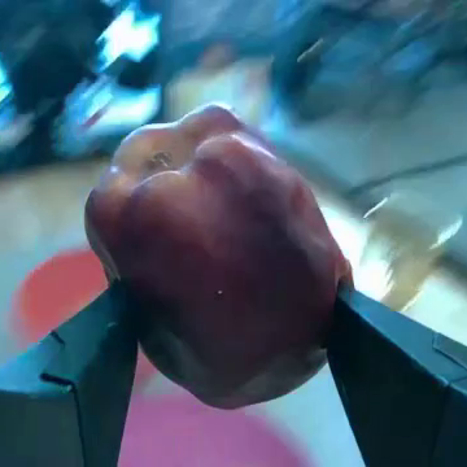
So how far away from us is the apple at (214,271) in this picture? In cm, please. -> ~8.4cm
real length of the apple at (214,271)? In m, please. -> ~0.071m
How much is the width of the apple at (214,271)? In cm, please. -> ~4.6cm
